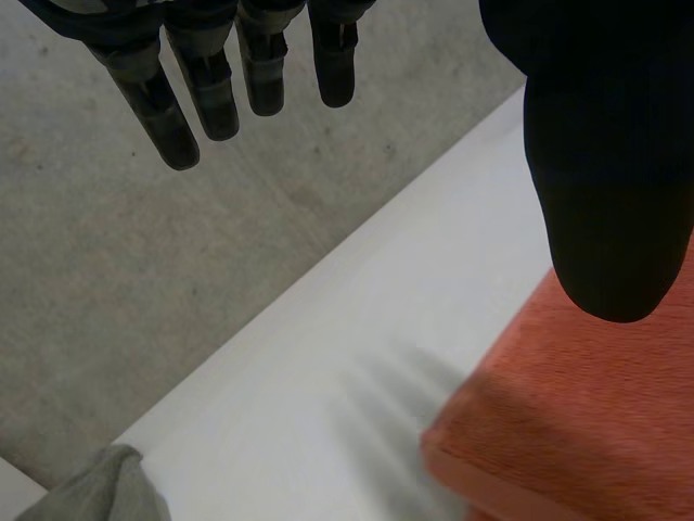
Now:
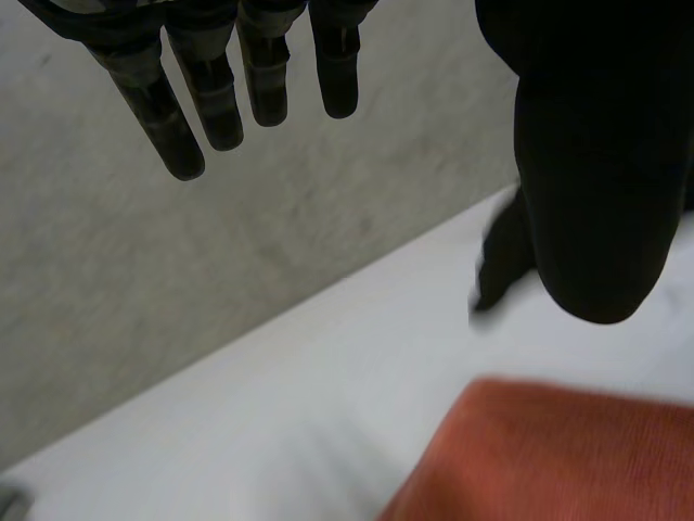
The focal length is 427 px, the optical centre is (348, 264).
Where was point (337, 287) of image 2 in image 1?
[375, 217]
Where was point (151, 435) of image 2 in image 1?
[229, 383]
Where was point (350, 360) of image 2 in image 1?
[401, 274]
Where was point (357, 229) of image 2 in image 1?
[383, 156]
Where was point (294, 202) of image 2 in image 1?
[314, 141]
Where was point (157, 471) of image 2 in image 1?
[241, 408]
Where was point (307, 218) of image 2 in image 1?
[331, 155]
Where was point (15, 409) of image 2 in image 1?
[108, 385]
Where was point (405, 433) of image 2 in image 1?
[467, 319]
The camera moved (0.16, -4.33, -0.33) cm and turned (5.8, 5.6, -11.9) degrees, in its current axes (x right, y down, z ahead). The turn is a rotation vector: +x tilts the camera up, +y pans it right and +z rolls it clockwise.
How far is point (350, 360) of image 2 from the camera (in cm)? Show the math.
Same point in image 1: (401, 274)
Lens distortion: small
With the camera's turn undone = (401, 274) rotated by (-5.8, -5.6, 11.9) degrees = (352, 323)
Disparity in y = 323 − 360 = -37 px
Pixels from centre = 323 − 264 = 59 px
Depth = (focal length × move down − pixels from centre × move ahead) ÷ disparity = (427 × (-4.33) − 59 × (-0.33)) ÷ (-37) = (-1848.91 − (-19.47)) ÷ (-37) = -1829.44 ÷ (-37) = 49.4 cm
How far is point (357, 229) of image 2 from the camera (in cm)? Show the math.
Same point in image 1: (383, 156)
Lens distortion: small
With the camera's turn undone = (383, 156) rotated by (-5.8, -5.6, 11.9) degrees = (358, 206)
Disparity in y = 206 − 229 = -23 px
Pixels from centre = 206 − 264 = -58 px
Depth = (focal length × move down − pixels from centre × move ahead) ÷ disparity = (427 × (-4.33) − (-58) × (-0.33)) ÷ (-23) = (-1848.91 − 19.14) ÷ (-23) = -1868.05 ÷ (-23) = 81.2 cm
